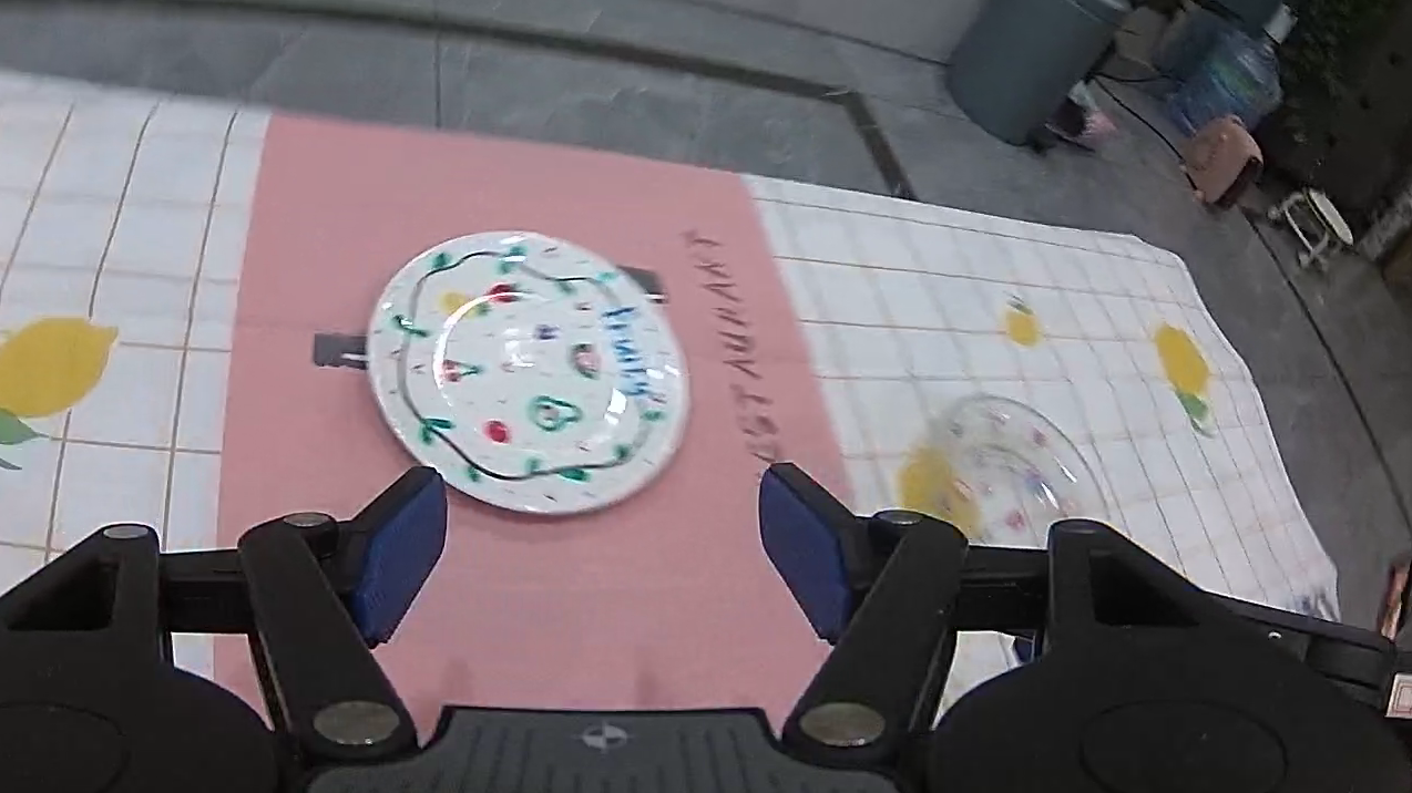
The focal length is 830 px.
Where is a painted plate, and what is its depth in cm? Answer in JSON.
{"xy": [530, 372], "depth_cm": 35.7}
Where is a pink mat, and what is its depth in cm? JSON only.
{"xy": [511, 577], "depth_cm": 30.2}
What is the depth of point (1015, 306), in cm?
51.6
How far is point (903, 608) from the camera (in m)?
0.07
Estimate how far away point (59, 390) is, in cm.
28.3
